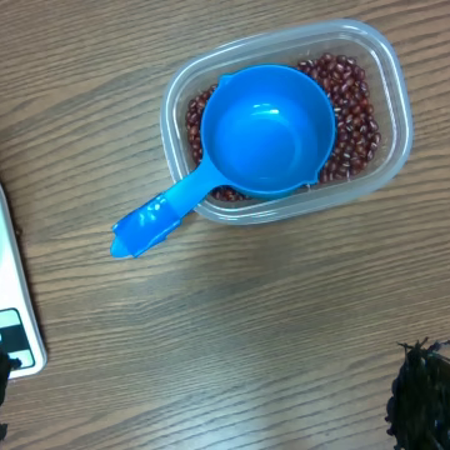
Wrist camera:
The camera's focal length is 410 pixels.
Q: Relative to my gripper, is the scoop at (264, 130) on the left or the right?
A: Right
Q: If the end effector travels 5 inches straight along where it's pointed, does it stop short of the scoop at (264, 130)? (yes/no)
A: Yes
